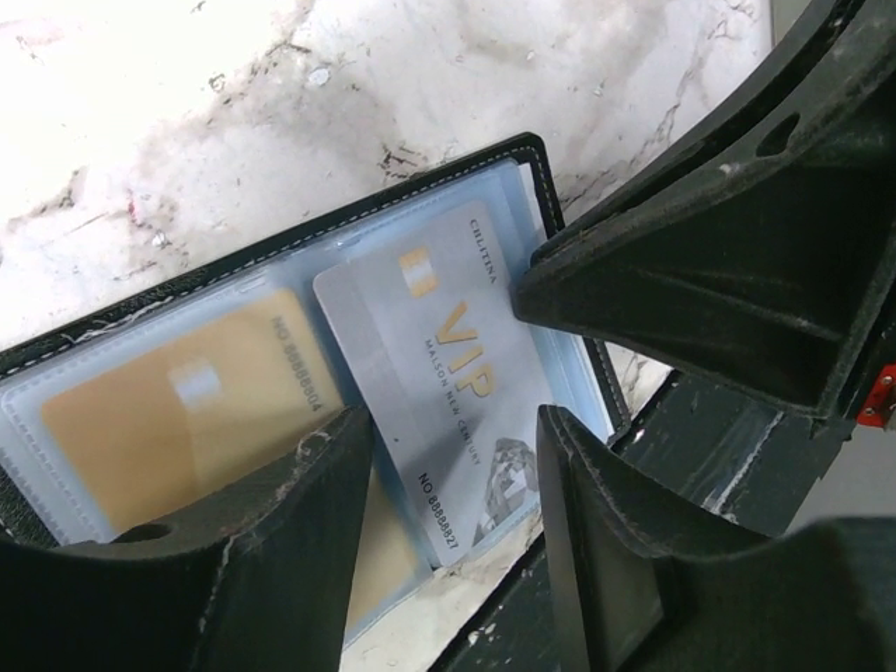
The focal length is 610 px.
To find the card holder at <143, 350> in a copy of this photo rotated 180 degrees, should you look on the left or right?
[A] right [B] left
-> A
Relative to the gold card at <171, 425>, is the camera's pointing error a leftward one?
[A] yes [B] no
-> B
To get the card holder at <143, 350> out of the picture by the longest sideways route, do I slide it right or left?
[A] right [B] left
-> A
